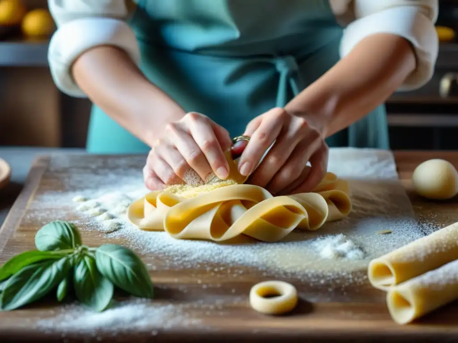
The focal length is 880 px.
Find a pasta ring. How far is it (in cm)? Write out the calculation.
Location: (274, 302)
Edges: (249, 297), (297, 297)
Size in the image = 297 - 249 = 48 px
Actual size ≈ 4.1 cm
Depth = focal length × actual size / size in the image = 880 × 4.1 / 48 = 75.2 cm
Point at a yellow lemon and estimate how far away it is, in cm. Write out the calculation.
Location: (38, 23)
Edges: (22, 25), (53, 21)
Size in the image = √((53 - 22)² + (25 - 21)²) = 31 px
Actual size ≈ 6.8 cm
Depth = focal length × actual size / size in the image = 880 × 6.8 / 31 = 193.0 cm
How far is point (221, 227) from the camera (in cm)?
90.3
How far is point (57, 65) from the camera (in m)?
1.147
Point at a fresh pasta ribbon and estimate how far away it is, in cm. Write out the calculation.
Location: (241, 211)
Edges: (129, 218), (350, 206)
Size in the image = √((350 - 129)² + (218 - 206)²) = 221 px
Actual size ≈ 23.0 cm
Depth = focal length × actual size / size in the image = 880 × 23.0 / 221 = 91.6 cm
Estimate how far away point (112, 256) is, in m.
0.770
